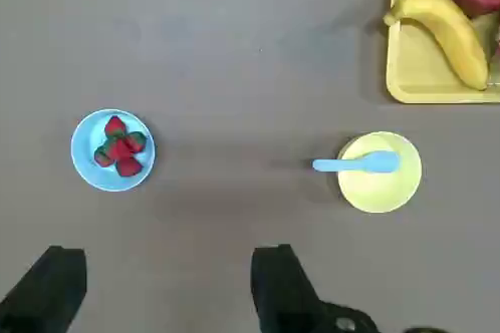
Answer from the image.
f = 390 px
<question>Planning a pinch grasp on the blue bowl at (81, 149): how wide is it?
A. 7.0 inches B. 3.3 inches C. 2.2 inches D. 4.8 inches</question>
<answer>D</answer>
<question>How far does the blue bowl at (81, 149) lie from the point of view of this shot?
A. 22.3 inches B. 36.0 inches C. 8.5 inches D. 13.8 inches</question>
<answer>A</answer>
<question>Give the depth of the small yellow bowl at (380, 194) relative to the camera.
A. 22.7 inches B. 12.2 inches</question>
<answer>A</answer>
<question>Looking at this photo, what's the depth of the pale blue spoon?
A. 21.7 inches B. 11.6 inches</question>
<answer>A</answer>
